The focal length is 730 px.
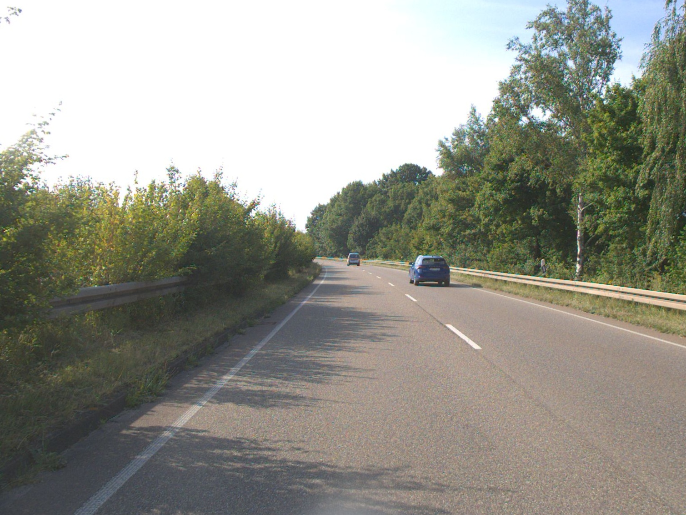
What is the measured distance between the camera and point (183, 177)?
16155 millimetres

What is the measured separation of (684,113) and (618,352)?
481 inches

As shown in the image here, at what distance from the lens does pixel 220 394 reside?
26.6 ft

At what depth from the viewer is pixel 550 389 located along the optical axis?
8364mm

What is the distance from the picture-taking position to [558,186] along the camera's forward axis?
39.2 meters

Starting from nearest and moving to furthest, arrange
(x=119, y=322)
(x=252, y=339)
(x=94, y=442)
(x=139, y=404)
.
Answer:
(x=94, y=442) < (x=139, y=404) < (x=119, y=322) < (x=252, y=339)

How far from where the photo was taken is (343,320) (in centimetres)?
1668

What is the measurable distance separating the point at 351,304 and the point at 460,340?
9.27 metres

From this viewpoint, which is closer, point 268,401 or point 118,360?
point 268,401

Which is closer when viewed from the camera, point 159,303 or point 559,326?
point 159,303

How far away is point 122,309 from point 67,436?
5.93 m

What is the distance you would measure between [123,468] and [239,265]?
13.0m

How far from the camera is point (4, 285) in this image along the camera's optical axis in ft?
19.5

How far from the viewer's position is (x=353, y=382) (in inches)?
350

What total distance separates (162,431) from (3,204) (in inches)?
86.7

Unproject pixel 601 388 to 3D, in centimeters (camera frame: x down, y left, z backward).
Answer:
(145, -301, -843)

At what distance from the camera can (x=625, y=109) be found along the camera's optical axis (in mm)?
26285

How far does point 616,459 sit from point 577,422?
4.05 ft

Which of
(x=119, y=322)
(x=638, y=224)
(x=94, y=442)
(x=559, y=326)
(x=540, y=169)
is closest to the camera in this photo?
(x=94, y=442)

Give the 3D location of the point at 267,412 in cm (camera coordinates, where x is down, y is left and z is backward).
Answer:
(143, 73, -714)

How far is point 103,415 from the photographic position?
672 centimetres

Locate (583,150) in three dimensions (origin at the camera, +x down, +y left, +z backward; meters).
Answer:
(-4.40, -10.37, -31.11)

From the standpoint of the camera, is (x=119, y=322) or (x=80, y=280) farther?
(x=119, y=322)
